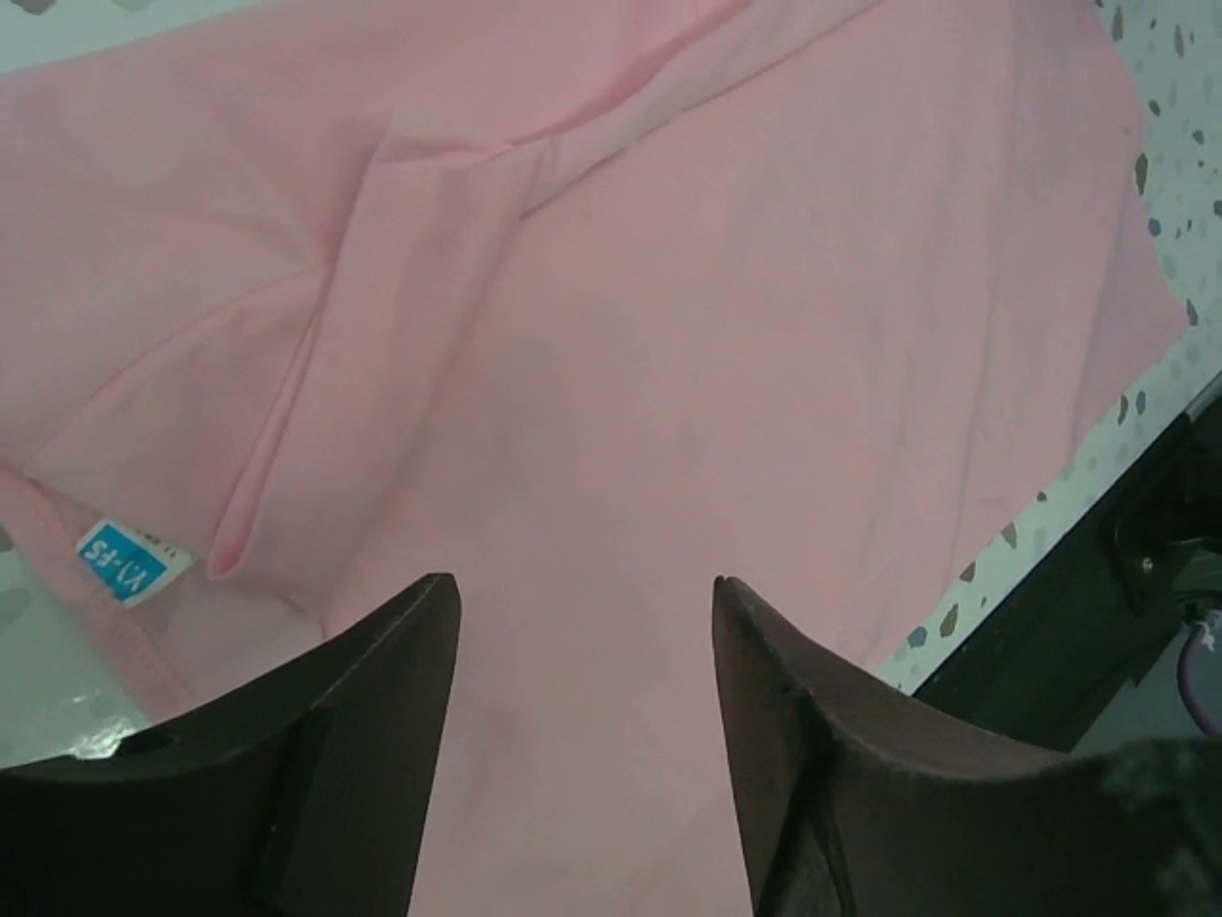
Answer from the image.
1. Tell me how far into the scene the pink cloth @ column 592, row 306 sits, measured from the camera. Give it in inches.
Somewhere near 11.0 in.
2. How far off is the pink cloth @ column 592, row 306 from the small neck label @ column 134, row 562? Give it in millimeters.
About 170 mm, straight-line.
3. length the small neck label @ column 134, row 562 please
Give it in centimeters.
close to 2.5 cm
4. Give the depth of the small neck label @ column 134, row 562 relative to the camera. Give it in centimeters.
Close to 21.1 cm.
